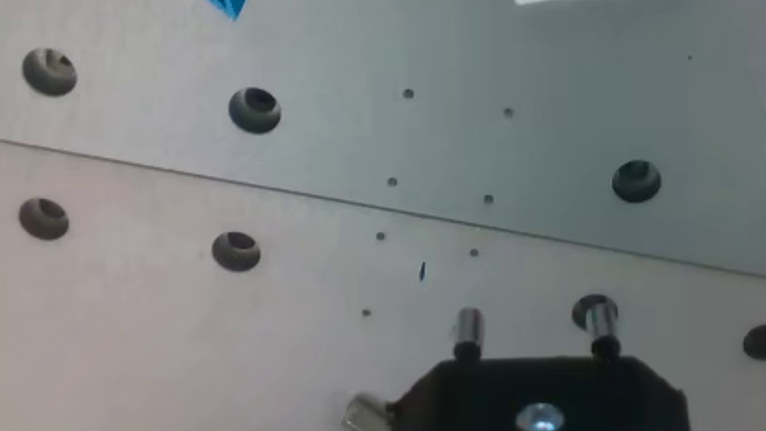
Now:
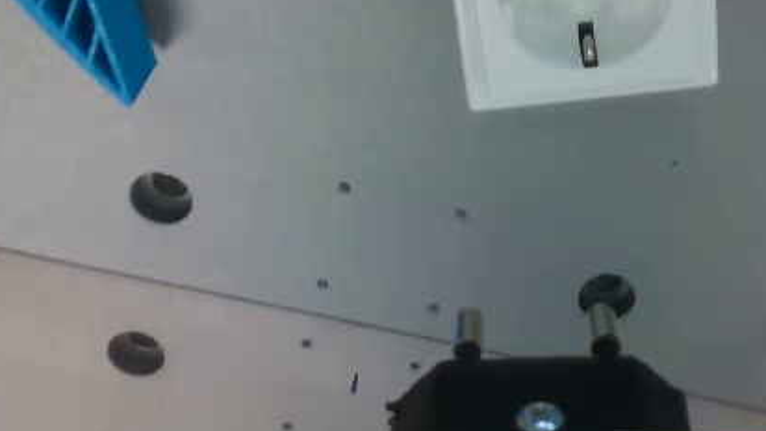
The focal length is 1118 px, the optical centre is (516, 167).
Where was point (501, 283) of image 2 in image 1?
[545, 173]
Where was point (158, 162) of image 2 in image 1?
[252, 79]
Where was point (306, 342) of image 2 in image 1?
[381, 235]
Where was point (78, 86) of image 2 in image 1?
[185, 14]
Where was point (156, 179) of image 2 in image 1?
[250, 94]
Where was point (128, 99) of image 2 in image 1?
[233, 15]
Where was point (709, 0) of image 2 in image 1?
out of view
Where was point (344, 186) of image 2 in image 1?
[408, 93]
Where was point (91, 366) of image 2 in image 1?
[198, 265]
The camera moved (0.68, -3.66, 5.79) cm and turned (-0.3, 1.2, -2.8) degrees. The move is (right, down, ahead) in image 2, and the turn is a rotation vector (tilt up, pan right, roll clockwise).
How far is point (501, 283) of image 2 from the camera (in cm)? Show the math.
Same point in image 1: (545, 173)
Lens distortion: small
With the camera's turn undone = (545, 173) rotated by (0.3, -1.2, 2.8) degrees = (521, 168)
Shift in y = 168 - 283 = -115 px
Pixels from centre = 168 - 167 = 1 px
Depth = (focal length × move down - pixels from centre × move ahead) / shift = (1118 × (-3.66) - 1 × 5.79) / (-115) = (-4091.88 - 5.79) / (-115) = -4097.67 / (-115) = 35.6 cm
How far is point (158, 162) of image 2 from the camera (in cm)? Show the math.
Same point in image 1: (252, 79)
Lens distortion: small
With the camera's turn undone = (252, 79) rotated by (0.3, -1.2, 2.8) degrees = (232, 59)
Shift in y = 59 - 162 = -103 px
Pixels from centre = 59 - 167 = -108 px
Depth = (focal length × move down - pixels from centre × move ahead) / shift = (1118 × (-3.66) - (-108) × 5.79) / (-103) = (-4091.88 - (-625.32)) / (-103) = -3466.56 / (-103) = 33.7 cm
